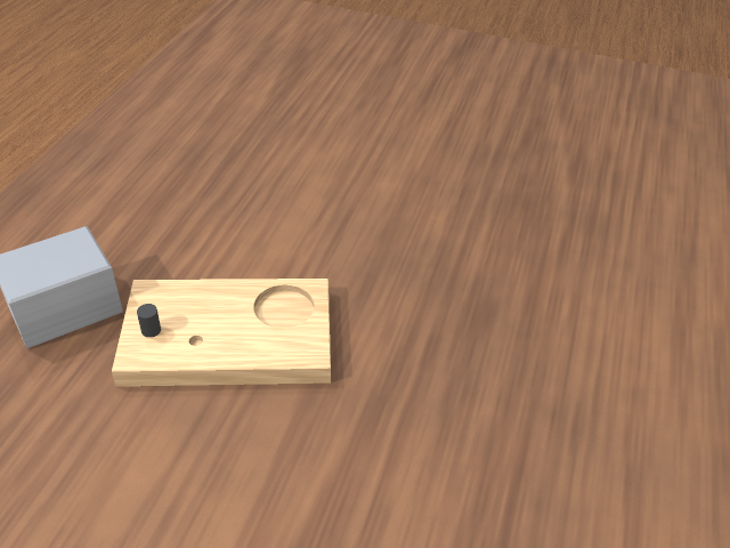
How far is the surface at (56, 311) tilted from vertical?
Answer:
0 degrees
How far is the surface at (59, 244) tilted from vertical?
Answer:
90 degrees
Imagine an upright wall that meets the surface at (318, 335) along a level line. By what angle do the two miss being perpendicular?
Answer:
0 degrees
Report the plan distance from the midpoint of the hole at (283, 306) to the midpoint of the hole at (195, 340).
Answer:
0.06 m
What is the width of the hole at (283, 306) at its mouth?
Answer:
0.04 m
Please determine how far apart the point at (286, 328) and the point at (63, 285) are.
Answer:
0.13 m
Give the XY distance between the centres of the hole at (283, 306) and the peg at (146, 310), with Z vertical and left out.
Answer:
0.08 m
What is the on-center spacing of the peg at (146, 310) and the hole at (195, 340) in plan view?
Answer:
0.03 m
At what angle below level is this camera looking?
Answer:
43 degrees
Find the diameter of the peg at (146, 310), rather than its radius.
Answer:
0.01 m
